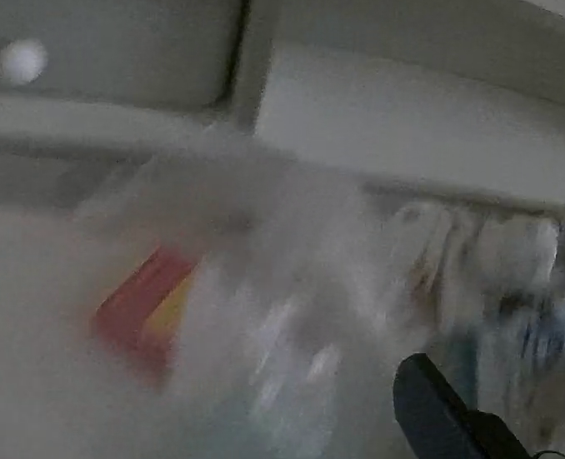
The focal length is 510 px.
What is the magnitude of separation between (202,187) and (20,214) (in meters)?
0.100

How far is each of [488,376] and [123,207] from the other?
19.7 centimetres

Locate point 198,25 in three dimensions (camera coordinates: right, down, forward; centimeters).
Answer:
(-4.2, -11.0, 25.8)

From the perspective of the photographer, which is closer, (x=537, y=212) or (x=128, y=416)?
(x=128, y=416)

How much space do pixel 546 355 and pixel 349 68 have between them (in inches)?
11.26

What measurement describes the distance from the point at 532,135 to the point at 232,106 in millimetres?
291

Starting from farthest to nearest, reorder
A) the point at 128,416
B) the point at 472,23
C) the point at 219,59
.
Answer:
the point at 472,23, the point at 219,59, the point at 128,416

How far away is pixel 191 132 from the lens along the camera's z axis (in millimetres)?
300

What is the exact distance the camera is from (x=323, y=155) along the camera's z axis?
1.069 feet

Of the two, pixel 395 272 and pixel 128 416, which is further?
pixel 395 272

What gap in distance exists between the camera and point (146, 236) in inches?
10.09

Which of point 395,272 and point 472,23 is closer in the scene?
point 395,272

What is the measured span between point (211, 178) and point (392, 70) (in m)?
0.223

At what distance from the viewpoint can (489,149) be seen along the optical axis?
0.389 meters

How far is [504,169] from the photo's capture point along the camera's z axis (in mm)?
378

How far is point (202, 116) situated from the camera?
30.3 centimetres

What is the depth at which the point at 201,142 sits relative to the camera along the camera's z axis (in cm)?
29.8

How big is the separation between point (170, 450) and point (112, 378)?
0.041 m

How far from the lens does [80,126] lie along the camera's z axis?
0.912 feet

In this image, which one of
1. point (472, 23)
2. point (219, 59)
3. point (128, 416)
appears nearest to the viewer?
point (128, 416)

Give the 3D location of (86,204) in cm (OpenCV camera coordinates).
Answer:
(-10.3, -1.4, 25.7)

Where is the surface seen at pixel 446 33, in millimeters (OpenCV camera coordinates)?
(146, -165, 405)

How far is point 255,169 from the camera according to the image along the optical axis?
29.7 cm
